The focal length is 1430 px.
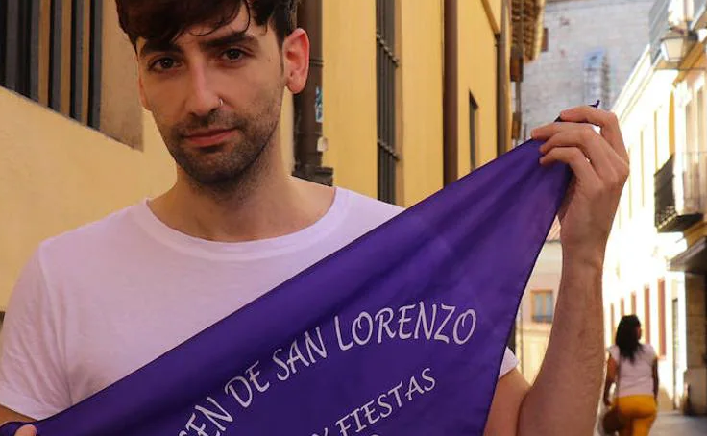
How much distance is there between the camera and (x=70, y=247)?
2173mm

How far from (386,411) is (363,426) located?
0.15 ft

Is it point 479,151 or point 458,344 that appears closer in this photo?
point 458,344

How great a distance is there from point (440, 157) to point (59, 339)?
1067 centimetres

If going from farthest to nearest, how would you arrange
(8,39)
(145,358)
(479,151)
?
(479,151) > (8,39) > (145,358)

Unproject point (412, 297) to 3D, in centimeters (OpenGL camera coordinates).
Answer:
(9, -13, -227)

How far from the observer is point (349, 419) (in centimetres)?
215

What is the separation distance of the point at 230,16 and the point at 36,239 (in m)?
1.62

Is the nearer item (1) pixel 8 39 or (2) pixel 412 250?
(2) pixel 412 250

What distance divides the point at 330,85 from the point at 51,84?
12.2 feet

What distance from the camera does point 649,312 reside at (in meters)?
45.3

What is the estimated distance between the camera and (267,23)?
7.25ft

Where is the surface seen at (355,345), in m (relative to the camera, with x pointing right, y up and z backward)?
(0.00, -0.20, -2.21)

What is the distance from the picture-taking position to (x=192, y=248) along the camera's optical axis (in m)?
2.16

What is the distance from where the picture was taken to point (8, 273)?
3.39 metres

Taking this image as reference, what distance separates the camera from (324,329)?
7.19 ft

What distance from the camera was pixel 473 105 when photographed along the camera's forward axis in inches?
659

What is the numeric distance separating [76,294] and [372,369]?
463 millimetres

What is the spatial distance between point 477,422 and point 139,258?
574 mm

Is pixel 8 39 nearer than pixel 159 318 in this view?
No

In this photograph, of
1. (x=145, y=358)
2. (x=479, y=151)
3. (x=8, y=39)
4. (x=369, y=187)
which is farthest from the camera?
(x=479, y=151)

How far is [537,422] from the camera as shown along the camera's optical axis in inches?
85.7

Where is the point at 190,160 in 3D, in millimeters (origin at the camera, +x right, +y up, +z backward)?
(-243, 86, -2138)
